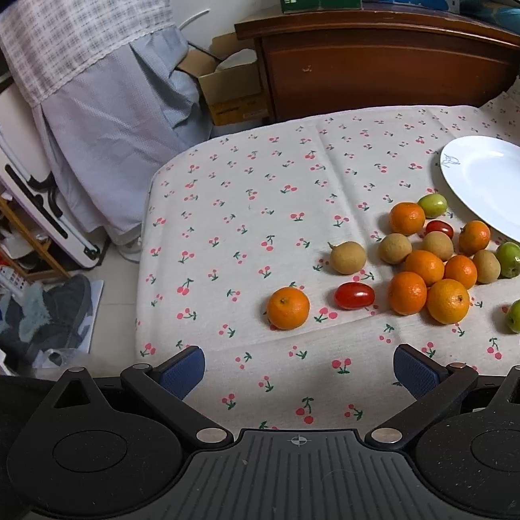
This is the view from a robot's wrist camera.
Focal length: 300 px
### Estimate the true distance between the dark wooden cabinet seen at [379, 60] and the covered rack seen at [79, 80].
531 millimeters

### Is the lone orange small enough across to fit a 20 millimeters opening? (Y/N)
N

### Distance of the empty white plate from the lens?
283 millimeters

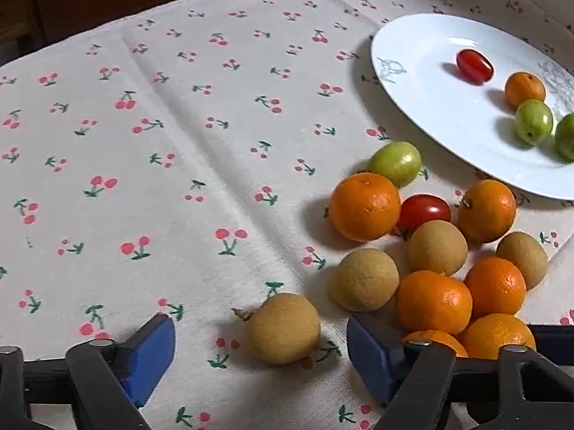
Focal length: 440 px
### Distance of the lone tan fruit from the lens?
157 millimeters

